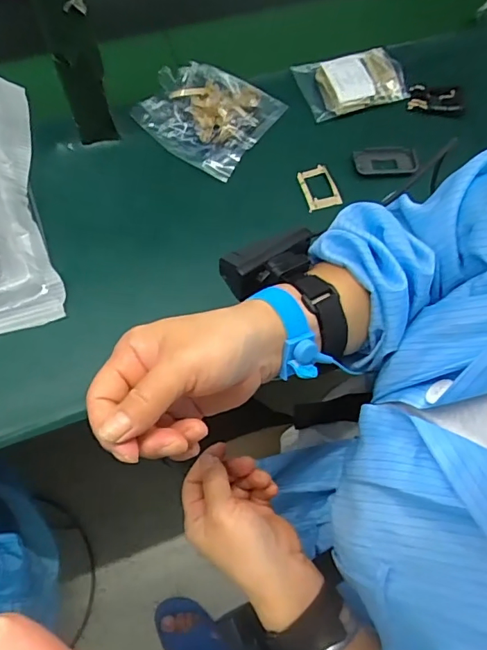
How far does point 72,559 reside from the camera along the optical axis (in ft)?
3.451

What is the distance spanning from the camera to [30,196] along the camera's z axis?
536mm

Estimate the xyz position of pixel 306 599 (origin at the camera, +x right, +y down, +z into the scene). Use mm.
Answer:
(46, 200, 358)

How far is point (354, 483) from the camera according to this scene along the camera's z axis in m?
0.329

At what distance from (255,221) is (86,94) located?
0.730 feet

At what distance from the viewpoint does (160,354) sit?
281mm

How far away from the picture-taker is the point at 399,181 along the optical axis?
0.591 metres

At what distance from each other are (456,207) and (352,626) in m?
0.311

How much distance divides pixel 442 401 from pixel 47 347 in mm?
374

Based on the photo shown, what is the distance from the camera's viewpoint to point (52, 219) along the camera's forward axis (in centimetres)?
54.5

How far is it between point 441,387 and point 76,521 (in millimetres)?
994

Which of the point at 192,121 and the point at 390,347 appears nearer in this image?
the point at 390,347

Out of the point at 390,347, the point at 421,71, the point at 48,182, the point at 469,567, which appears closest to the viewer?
the point at 469,567

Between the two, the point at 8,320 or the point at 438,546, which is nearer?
the point at 438,546

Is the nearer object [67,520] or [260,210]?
[260,210]

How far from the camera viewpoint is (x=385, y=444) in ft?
1.037

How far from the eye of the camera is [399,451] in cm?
30.4

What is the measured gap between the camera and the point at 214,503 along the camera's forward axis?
0.383 meters

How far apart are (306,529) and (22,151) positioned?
51.8cm

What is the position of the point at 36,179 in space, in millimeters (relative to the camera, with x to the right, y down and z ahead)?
(-236, -166, 561)

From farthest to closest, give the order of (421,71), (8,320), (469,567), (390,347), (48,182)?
(421,71) → (48,182) → (8,320) → (390,347) → (469,567)

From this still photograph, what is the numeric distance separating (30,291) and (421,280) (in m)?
0.365

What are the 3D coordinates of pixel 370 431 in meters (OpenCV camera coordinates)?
(0.086, 0.072, 0.334)
